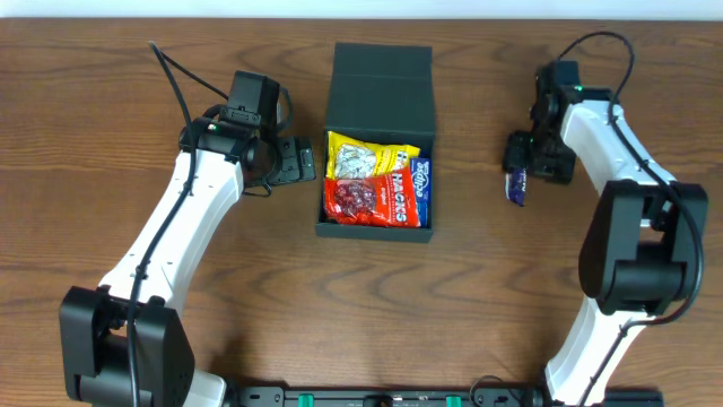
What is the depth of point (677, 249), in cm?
49.9
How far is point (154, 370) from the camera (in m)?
0.42
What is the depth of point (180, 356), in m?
0.45
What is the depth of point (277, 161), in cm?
70.8
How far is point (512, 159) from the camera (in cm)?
84.0
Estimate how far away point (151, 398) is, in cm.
44.1
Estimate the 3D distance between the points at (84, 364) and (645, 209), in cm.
54.7
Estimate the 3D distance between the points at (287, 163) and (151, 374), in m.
0.37
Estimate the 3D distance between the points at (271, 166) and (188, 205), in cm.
20.8
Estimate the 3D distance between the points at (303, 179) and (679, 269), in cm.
47.7
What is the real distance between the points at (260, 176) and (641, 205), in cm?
44.6
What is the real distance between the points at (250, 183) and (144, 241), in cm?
28.3
